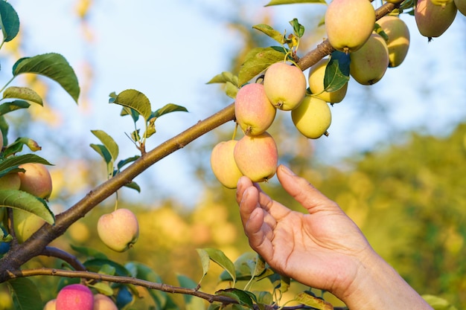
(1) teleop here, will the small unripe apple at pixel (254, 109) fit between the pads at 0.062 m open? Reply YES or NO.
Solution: YES
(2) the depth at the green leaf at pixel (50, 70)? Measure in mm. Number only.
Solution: 908
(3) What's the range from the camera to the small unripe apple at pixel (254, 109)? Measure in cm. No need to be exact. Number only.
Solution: 83
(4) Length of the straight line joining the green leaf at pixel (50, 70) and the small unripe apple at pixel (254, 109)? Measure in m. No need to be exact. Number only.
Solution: 0.24
